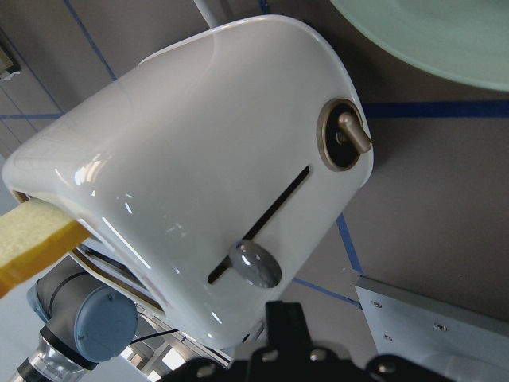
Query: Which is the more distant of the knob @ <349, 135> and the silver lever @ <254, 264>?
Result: The knob.
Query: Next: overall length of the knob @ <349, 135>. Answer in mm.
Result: Approximately 38 mm.
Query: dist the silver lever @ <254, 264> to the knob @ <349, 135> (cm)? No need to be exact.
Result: Approximately 9 cm.
